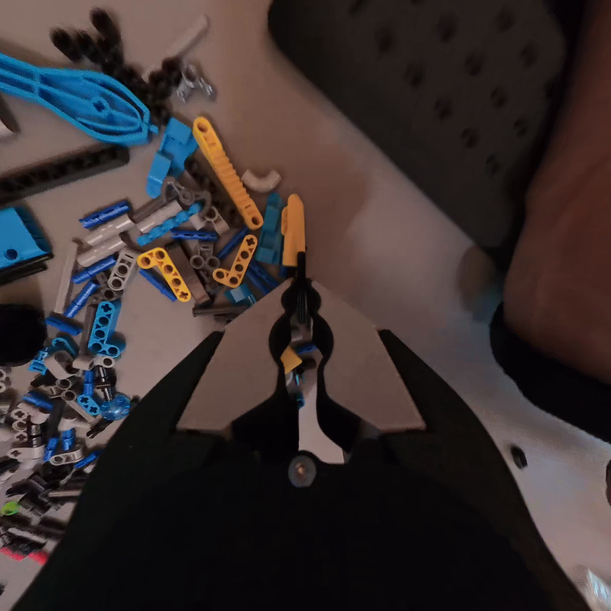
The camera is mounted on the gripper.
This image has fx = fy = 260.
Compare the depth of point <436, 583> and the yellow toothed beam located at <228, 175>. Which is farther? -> yellow toothed beam located at <228, 175>
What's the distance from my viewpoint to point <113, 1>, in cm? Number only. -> 11.1
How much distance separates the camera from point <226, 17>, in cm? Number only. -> 11.9
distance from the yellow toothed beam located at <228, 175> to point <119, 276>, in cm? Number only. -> 7.8
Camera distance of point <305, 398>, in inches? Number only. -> 7.3
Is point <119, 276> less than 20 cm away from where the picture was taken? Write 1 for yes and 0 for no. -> 1
